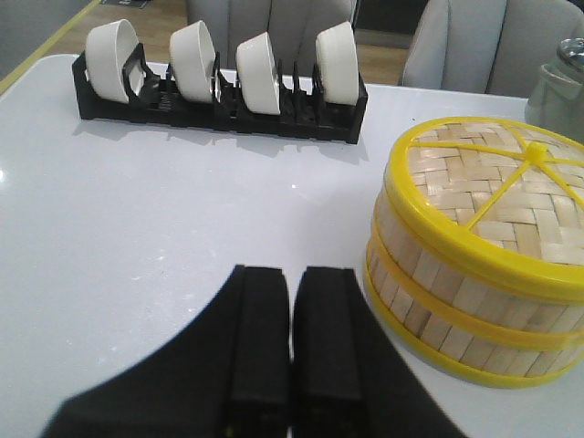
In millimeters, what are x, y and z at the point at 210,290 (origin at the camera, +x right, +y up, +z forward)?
(-79, -88, 430)

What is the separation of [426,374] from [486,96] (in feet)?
2.196

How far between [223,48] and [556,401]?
1.302 m

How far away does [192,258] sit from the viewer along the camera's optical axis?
460 millimetres

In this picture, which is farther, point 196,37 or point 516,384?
point 196,37

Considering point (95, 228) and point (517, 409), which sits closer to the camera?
point (517, 409)

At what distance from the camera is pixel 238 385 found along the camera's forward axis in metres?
0.074

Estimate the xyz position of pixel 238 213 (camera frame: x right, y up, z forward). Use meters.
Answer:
(-0.063, -0.018, 0.524)

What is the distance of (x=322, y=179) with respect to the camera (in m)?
0.600

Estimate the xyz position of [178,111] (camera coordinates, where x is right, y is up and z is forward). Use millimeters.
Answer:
(-164, 125, 644)

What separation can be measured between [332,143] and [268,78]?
13.9 centimetres

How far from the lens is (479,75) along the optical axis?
1038 mm

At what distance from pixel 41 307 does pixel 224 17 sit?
118.6 cm

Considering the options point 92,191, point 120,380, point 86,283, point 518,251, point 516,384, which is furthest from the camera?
point 92,191

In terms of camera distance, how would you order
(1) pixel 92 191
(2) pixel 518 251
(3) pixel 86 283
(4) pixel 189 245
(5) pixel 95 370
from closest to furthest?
(2) pixel 518 251 < (5) pixel 95 370 < (3) pixel 86 283 < (4) pixel 189 245 < (1) pixel 92 191

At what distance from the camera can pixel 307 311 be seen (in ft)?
0.316

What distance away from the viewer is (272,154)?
632 mm

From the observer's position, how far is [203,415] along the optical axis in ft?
0.208

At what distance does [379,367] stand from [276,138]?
60.1cm

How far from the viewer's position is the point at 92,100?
2.067 feet

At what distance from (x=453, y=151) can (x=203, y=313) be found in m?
0.344

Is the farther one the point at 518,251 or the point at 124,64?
the point at 124,64

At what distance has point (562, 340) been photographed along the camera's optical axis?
0.350m
